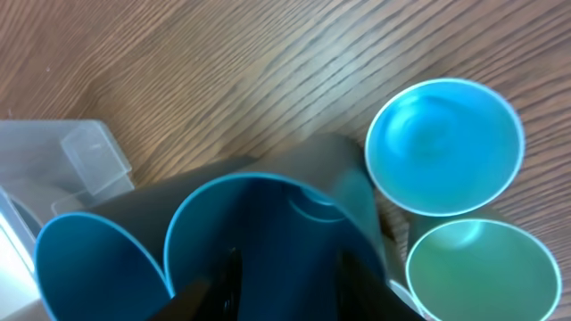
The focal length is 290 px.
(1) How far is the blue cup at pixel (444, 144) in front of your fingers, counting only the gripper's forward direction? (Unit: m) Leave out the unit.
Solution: 0.141
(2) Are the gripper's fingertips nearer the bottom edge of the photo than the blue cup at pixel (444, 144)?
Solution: yes
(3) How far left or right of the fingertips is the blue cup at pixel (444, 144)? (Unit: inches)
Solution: right: 5.0
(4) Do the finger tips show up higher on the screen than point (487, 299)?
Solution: yes
